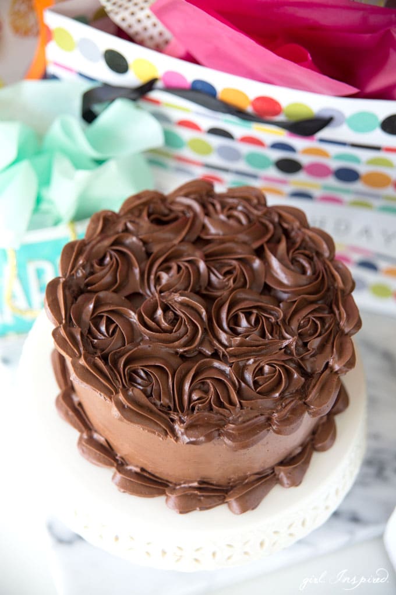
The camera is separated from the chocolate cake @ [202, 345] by 61 cm.
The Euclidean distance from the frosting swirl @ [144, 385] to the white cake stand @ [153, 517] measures 9 cm.
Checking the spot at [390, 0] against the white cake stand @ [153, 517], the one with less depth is the white cake stand @ [153, 517].
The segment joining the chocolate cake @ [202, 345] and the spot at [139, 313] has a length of 5 cm.
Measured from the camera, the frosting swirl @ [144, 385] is 59 cm away.
